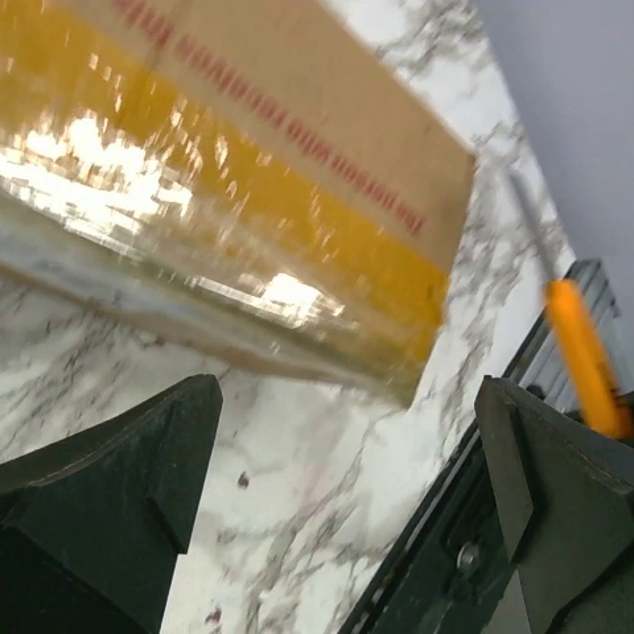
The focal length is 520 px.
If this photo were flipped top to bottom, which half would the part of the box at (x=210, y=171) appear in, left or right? left
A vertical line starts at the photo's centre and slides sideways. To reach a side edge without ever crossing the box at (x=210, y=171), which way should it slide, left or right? right
